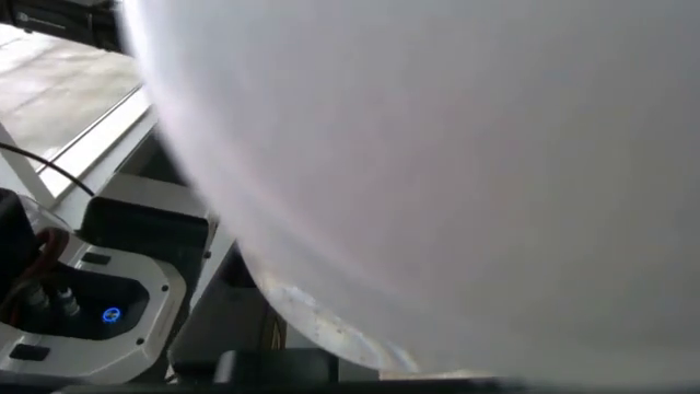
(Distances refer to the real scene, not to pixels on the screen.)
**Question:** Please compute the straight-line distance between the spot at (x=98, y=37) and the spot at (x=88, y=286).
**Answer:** 37.2cm

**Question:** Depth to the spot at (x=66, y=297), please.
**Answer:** 37.5cm

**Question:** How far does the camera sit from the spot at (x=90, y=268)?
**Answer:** 41.2cm

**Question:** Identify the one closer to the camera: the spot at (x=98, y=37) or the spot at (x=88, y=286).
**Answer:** the spot at (x=88, y=286)

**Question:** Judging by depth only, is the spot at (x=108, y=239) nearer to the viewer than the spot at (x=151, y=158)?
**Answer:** yes

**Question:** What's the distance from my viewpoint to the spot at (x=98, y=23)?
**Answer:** 52.6cm

